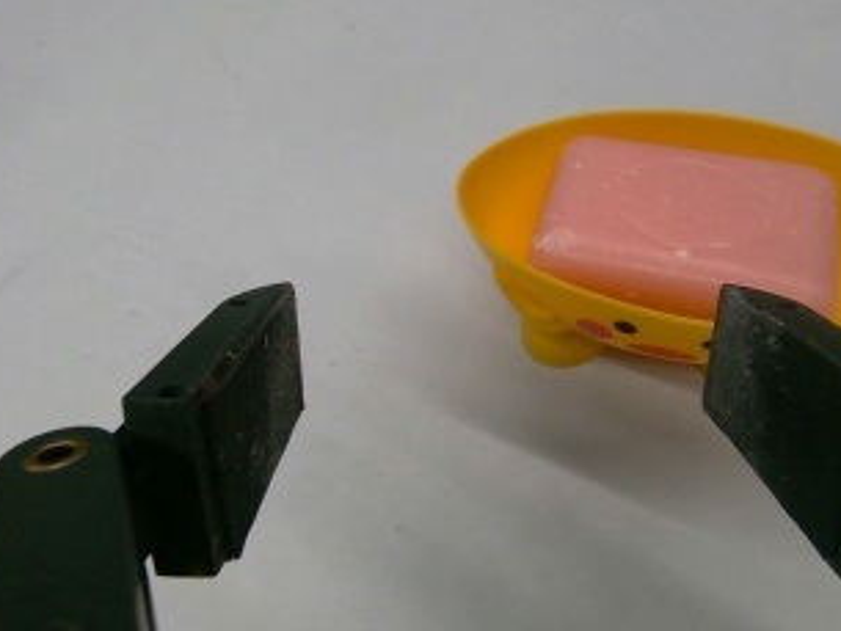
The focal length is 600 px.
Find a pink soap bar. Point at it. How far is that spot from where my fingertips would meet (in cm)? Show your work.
Where the fingertips would meet: pixel (500, 346), depth ≈ 11.2 cm
Pink soap bar: pixel (671, 221), depth ≈ 15.9 cm
Ahead = object depth - fingertip depth = 15.9 - 11.2 = 4.7 cm
Right of the fingertips ≈ 4.9 cm
Down from the fingertips ≈ -3.0 cm
Total distance = sqrt(ahead^2 + right^2 + down^2) = sqrt(4.7^2 + 4.9^2 + (-3.0)^2) = 7.4 cm
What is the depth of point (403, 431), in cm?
19.5
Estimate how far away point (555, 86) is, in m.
0.286
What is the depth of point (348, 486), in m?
0.186
